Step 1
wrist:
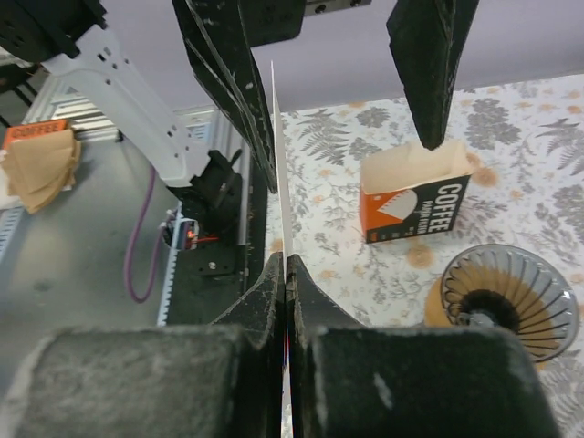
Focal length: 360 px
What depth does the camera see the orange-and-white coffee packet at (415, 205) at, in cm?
47.4cm
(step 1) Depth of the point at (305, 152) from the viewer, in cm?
66.8cm
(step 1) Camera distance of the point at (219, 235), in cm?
58.2cm
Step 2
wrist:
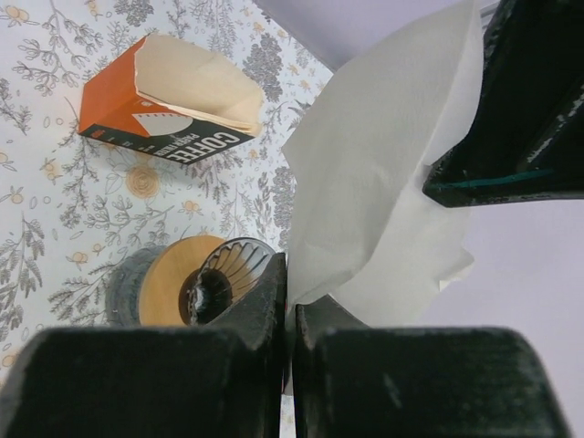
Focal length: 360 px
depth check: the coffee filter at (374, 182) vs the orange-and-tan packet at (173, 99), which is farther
the orange-and-tan packet
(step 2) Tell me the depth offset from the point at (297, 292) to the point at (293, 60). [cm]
54.0cm
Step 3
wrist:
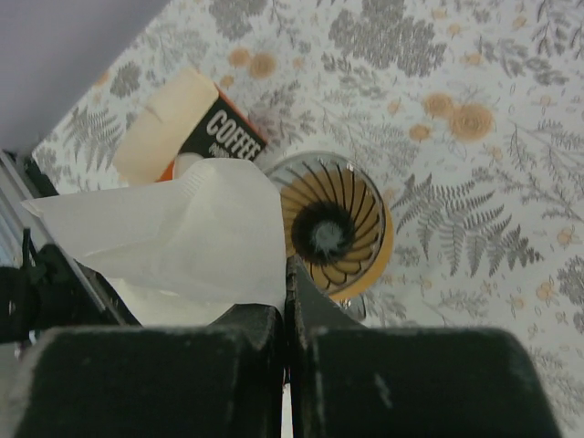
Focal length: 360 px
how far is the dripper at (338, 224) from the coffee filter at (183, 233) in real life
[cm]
22.4cm
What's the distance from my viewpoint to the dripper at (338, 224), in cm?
33.2cm
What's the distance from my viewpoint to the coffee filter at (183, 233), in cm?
12.3cm
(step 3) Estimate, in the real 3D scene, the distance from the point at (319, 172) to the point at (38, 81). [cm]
53.7cm
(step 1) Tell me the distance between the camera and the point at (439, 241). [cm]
52.8cm
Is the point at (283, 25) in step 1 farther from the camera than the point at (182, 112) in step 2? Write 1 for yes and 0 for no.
0
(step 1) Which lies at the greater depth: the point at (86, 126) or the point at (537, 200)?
the point at (86, 126)
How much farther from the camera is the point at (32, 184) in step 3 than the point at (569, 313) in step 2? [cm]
8.3cm
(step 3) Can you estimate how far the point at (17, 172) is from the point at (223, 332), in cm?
73.1cm
